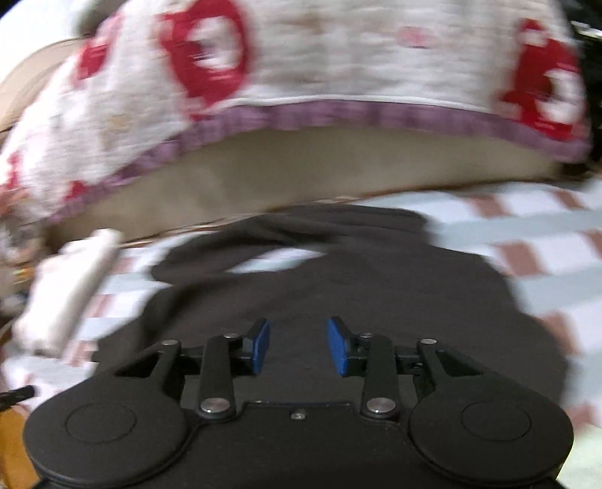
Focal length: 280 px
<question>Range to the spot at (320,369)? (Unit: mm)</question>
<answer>305mm, roughly.</answer>
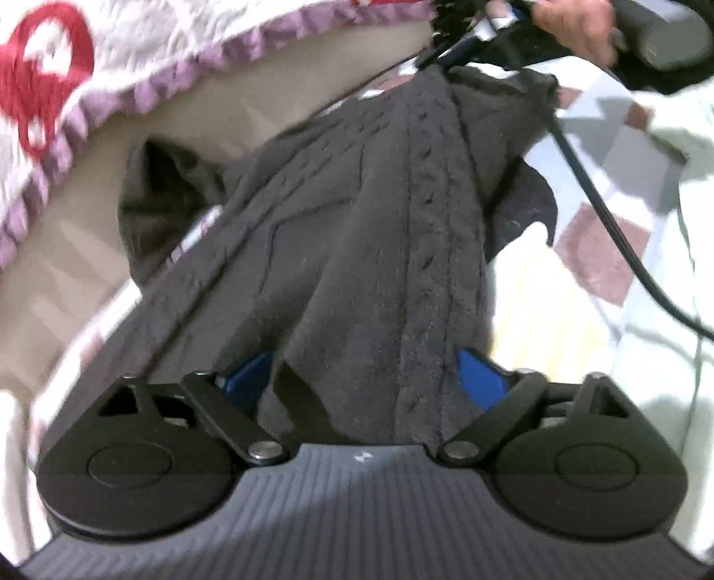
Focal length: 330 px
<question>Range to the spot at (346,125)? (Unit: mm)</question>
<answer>358mm, roughly.</answer>
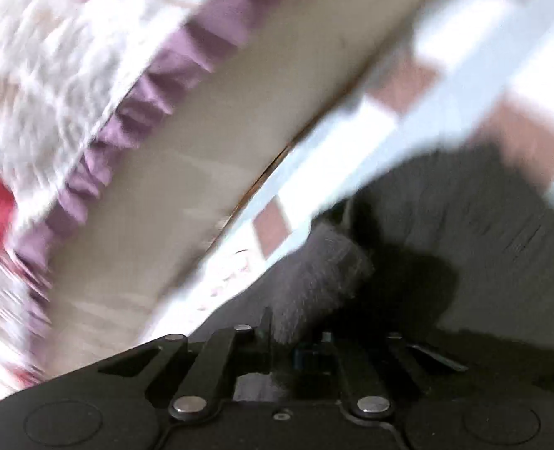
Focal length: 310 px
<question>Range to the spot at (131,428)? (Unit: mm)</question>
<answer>45mm, roughly.</answer>
